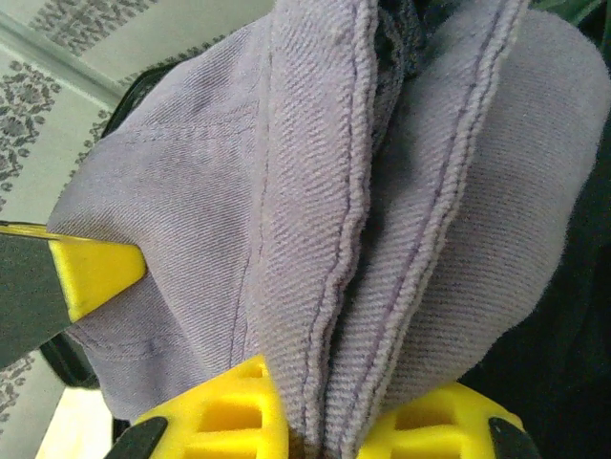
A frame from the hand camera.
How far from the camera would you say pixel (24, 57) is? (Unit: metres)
0.575 m
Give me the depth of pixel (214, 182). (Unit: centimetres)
15.7 cm
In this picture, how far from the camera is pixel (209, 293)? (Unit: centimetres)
15.1 cm
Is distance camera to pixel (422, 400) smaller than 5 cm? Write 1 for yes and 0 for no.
0
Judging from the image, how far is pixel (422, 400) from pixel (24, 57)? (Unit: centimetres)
74.7 cm
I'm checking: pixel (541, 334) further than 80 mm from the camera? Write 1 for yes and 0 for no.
1
